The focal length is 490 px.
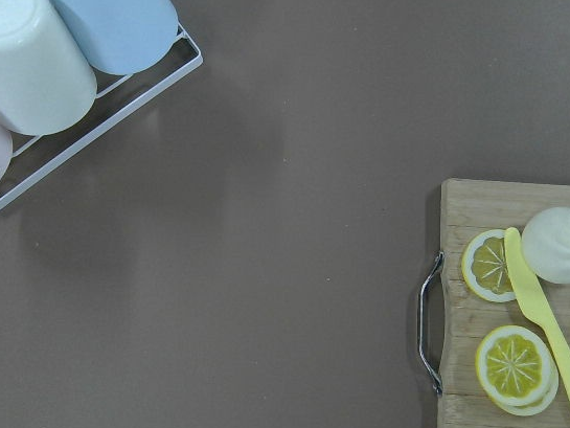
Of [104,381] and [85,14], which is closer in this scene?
[85,14]

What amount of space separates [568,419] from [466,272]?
0.442ft

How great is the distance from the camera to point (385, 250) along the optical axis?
412 mm

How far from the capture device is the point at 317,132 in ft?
1.403

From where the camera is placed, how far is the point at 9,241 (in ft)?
1.334

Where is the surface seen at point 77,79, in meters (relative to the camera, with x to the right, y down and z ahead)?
(-0.139, -0.090, 0.324)

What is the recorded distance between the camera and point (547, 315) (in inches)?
15.00

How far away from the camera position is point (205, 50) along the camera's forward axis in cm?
43.8

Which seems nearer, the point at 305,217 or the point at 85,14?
the point at 85,14

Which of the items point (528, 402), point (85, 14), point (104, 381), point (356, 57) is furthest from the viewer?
point (356, 57)

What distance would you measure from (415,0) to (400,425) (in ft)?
1.216

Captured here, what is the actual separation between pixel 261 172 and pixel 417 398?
22.6cm

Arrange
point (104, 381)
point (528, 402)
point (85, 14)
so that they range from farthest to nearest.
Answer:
point (104, 381) → point (528, 402) → point (85, 14)

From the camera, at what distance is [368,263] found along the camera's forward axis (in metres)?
0.410

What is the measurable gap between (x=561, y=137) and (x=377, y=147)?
0.162 metres

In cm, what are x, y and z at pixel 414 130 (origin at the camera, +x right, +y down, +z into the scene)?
(11.4, -7.3, 43.0)

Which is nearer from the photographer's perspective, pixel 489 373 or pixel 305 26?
pixel 489 373

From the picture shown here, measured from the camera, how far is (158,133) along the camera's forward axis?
425 millimetres

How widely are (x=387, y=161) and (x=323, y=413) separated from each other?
0.217 metres

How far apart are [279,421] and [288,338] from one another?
0.065 metres

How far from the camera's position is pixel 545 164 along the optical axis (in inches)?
16.85

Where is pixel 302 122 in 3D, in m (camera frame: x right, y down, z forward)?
(0.016, -0.080, 0.429)

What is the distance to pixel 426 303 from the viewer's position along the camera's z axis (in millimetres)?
406
